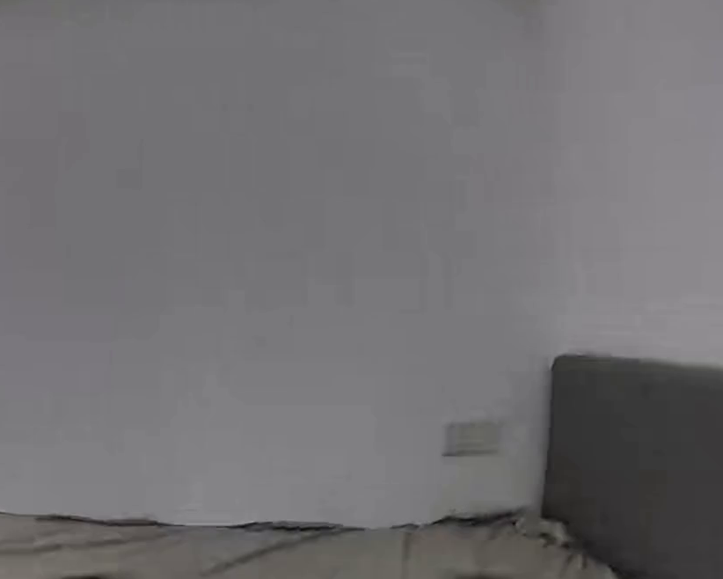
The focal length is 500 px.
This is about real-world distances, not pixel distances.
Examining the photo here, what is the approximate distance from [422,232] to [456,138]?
318 mm

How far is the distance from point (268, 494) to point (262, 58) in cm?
127.6

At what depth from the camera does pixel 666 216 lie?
3.420 feet

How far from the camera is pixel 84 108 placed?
1.295 metres

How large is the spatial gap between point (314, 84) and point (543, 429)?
4.046ft

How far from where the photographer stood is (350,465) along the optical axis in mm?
1348

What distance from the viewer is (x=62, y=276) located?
124.9cm

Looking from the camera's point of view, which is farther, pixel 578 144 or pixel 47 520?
pixel 578 144

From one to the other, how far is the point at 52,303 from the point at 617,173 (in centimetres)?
158.2

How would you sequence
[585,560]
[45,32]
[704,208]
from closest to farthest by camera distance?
[704,208] < [585,560] < [45,32]

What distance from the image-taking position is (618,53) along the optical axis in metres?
1.156

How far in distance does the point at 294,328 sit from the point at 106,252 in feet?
1.874

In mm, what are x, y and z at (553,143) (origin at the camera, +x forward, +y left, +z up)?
(1527, -621, 478)

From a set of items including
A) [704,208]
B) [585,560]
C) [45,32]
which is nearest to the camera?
[704,208]

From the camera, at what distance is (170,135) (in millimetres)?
1333

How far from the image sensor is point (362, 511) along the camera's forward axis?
134.3 cm

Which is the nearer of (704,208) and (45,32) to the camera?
(704,208)

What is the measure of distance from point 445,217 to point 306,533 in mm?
978

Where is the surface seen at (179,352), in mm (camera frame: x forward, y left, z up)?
(1292, 493, -164)

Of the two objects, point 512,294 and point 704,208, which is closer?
point 704,208

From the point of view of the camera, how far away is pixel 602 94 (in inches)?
49.64

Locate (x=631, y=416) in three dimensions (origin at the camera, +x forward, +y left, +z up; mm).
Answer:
(1032, -630, -264)

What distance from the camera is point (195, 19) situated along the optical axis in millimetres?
1371
